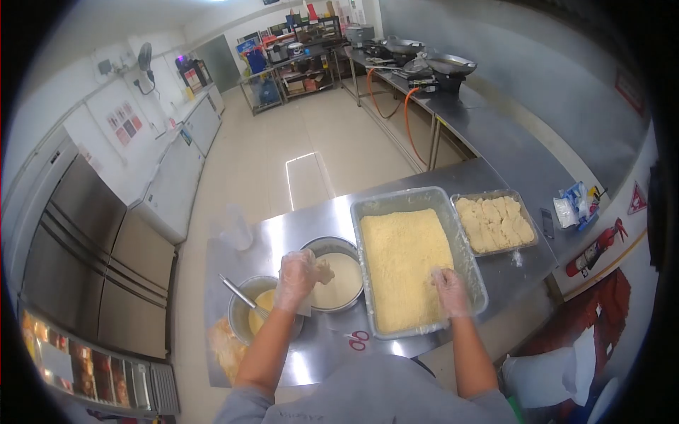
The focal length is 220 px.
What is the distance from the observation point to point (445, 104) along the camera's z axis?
1.595m

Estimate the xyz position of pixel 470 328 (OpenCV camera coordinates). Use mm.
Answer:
(322, 262, 381)

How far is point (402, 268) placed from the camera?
678 millimetres

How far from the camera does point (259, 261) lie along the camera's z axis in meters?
0.954

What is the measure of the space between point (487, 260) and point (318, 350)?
0.668 metres

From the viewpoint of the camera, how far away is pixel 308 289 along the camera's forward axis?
48.1 centimetres

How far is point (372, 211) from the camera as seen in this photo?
757 mm

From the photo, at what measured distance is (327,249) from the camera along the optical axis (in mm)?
752

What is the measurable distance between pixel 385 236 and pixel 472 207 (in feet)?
1.358

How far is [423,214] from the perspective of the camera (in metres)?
0.761

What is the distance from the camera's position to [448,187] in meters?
0.884

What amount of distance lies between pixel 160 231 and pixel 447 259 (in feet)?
9.018

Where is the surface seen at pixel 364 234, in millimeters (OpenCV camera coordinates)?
(112, 64, 748)

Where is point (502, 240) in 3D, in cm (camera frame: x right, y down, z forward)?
(66.6, 9.7, 65.7)

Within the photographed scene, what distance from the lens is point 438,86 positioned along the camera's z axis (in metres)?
1.550

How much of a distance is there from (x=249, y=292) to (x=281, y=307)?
0.285 meters
